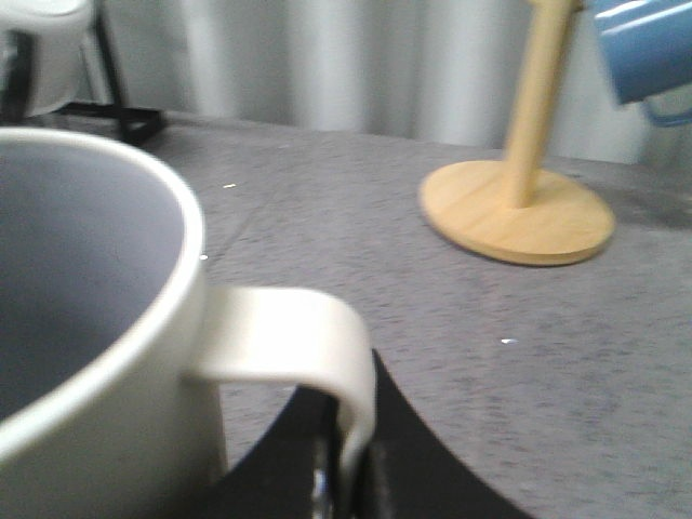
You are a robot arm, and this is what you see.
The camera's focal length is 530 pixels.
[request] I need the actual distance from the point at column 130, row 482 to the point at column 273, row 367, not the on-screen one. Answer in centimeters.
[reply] ~2.2 centimeters
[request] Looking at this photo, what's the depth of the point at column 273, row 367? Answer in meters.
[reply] ~0.073 meters
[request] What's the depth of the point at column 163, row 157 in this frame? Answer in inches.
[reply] ~17.9 inches
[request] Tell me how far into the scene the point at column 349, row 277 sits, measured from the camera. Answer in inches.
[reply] ~12.3 inches
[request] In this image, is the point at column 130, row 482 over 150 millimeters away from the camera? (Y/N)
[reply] N
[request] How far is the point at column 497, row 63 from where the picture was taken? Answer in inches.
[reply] ~18.0 inches
